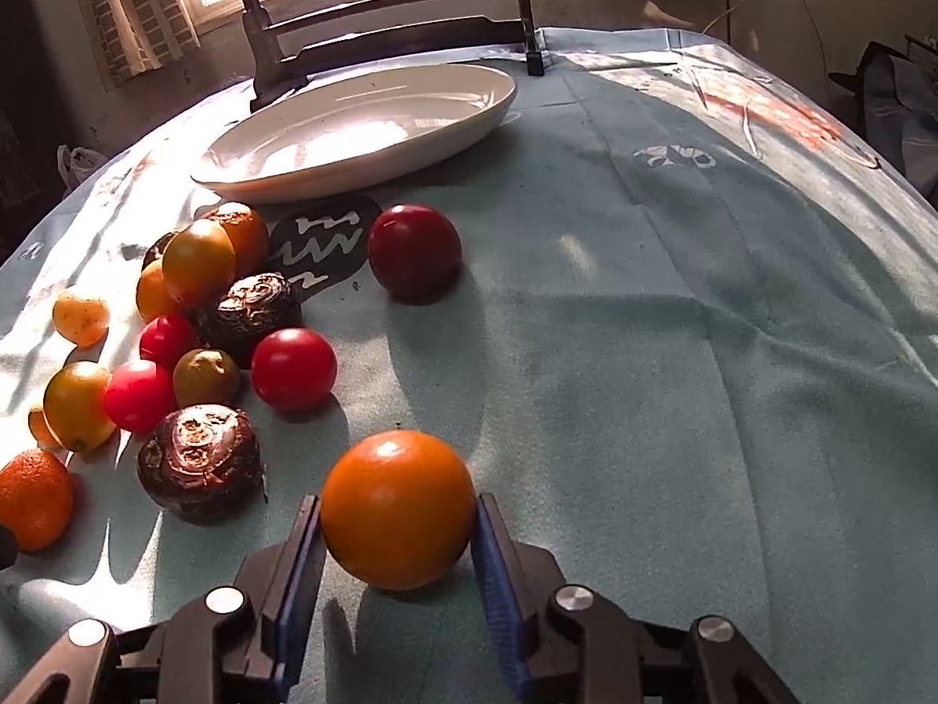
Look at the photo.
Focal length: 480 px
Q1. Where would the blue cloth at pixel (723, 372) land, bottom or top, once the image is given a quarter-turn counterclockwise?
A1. Top.

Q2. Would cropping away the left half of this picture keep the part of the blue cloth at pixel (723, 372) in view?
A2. Yes.

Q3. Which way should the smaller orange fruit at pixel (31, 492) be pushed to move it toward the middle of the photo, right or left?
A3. Right.

